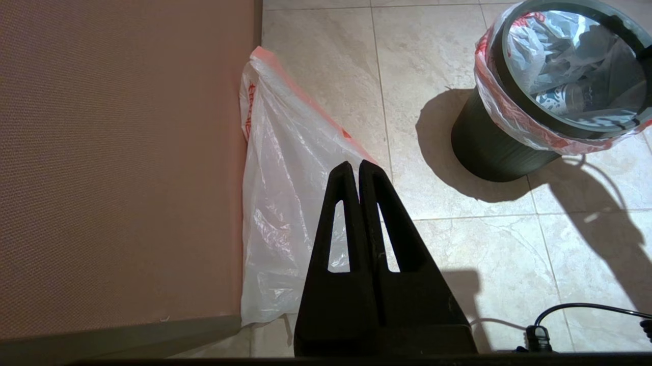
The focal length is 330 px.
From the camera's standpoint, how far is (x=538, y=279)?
0.671 m

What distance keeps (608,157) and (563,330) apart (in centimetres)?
40.9

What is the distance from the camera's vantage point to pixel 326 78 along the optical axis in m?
0.818

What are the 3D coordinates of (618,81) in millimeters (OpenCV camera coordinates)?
(489, -174, 551)

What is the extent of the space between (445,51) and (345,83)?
287 mm

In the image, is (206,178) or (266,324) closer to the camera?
(206,178)

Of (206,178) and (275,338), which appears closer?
(206,178)

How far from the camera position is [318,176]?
535 mm

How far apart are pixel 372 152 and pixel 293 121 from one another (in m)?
0.270

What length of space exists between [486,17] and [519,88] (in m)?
0.561

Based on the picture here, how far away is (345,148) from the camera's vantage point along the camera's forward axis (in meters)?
0.631

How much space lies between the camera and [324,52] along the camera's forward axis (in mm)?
848

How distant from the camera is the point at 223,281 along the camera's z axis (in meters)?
0.419

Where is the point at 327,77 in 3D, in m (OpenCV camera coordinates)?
(0.009, -0.267, 0.818)

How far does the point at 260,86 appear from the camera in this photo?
0.515m

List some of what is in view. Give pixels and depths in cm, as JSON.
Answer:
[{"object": "new bag", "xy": [286, 193], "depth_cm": 52.0}]

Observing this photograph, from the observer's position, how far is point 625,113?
510 mm

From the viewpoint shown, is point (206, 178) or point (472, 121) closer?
point (206, 178)
